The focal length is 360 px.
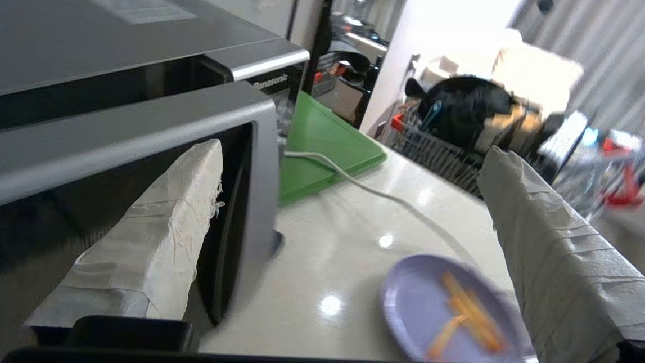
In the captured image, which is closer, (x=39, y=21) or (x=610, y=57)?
(x=39, y=21)

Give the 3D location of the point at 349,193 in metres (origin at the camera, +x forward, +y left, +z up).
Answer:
(0.644, -0.047, -0.022)

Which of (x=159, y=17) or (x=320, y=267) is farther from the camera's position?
(x=320, y=267)

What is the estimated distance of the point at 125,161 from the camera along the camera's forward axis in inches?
6.18

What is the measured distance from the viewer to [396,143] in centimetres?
124.0

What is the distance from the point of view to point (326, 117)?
0.789 meters

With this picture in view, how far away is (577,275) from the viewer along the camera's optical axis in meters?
0.077

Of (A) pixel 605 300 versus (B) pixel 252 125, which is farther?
(B) pixel 252 125

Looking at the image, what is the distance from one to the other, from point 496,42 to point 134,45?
2.728 m

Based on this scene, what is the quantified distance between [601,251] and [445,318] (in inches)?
17.83

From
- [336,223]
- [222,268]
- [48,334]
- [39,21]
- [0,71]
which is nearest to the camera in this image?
[48,334]

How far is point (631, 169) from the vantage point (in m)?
1.058

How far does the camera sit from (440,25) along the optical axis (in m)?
1.691

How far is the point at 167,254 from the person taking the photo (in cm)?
8.2

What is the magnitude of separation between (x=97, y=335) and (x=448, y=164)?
1165mm

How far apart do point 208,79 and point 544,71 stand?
121.62 inches

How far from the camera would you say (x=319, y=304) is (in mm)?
456

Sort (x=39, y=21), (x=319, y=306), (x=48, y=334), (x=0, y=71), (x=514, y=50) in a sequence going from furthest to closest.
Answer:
(x=514, y=50) → (x=319, y=306) → (x=39, y=21) → (x=0, y=71) → (x=48, y=334)

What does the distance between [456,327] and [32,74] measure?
507mm

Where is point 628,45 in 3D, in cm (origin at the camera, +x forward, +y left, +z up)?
(291.5, -248.6, 109.9)

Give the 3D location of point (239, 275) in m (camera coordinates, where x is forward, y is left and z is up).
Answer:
(0.289, 0.066, -0.075)

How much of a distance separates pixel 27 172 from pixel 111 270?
8.7 cm

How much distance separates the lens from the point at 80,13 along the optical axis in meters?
0.247
